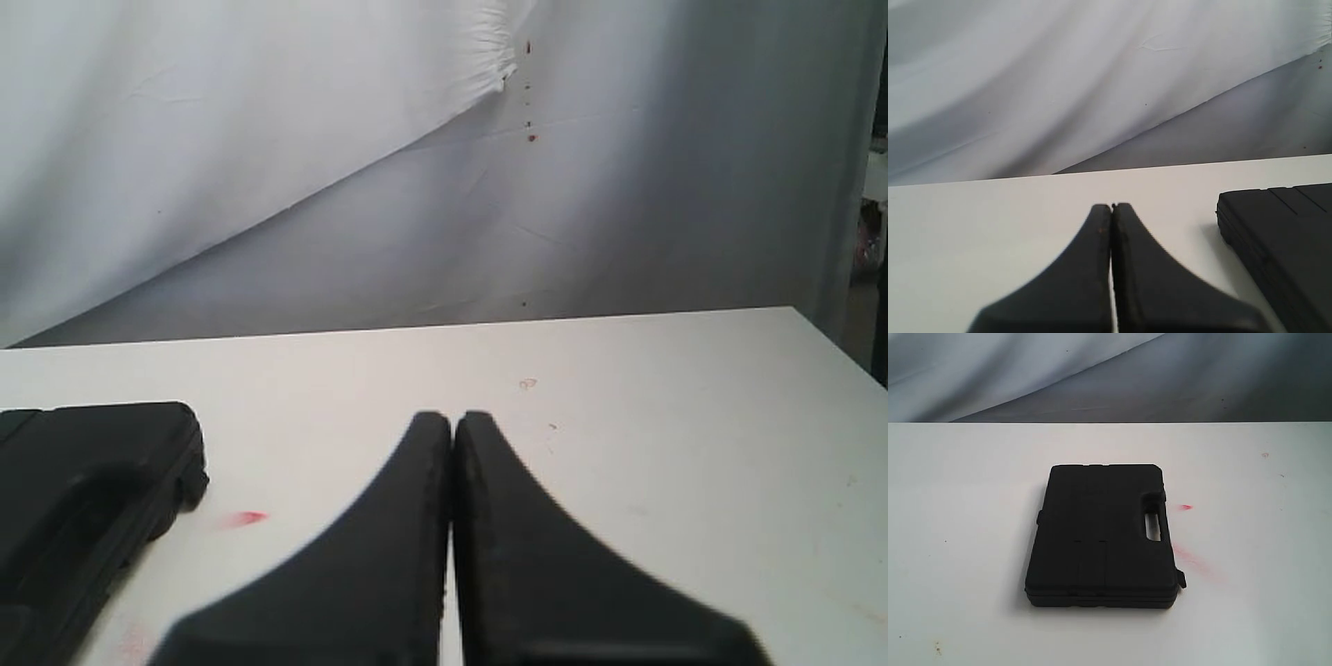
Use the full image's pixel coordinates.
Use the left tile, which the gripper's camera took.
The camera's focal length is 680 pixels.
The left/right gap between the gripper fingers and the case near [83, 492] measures 8.5 in to the left.
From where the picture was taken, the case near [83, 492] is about 16.4 in away.
